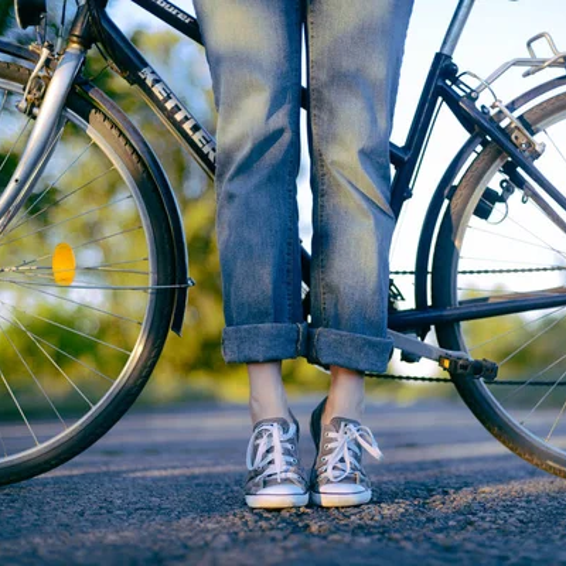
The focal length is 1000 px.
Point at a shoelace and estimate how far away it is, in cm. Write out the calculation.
Position in the image: (344, 453)
Opposite edges: (326, 473), (368, 429)
Apparent size = sqrt((368 - 326)**2 + (473 - 429)**2) = 61 px
Real size ~ 9.7 cm
Distance = focal length * real size / apparent size = 1000 * 9.7 / 61 = 159.0 cm
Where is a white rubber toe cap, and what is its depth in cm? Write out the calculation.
Position in the image: (343, 488)
Opposite edges: (319, 488), (367, 490)
Apparent size = sqrt((367 - 319)**2 + (490 - 488)**2) = 48 px
Real size ~ 7.4 cm
Distance = focal length * real size / apparent size = 1000 * 7.4 / 48 = 154.2 cm
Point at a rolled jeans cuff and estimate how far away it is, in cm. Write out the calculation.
Position in the image: (348, 350)
Opposite edges: (307, 344), (391, 355)
Apparent size = sqrt((391 - 307)**2 + (355 - 344)**2) = 85 px
Real size ~ 13.6 cm
Distance = focal length * real size / apparent size = 1000 * 13.6 / 85 = 160.0 cm
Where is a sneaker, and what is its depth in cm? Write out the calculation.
Position in the image: (340, 460)
Opposite edges: (326, 399), (343, 505)
Apparent size = sqrt((343 - 326)**2 + (505 - 399)**2) = 107 px
Real size ~ 16.9 cm
Distance = focal length * real size / apparent size = 1000 * 16.9 / 107 = 157.9 cm
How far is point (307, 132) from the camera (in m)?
1.68
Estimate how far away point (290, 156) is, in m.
1.62
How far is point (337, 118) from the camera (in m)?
1.63
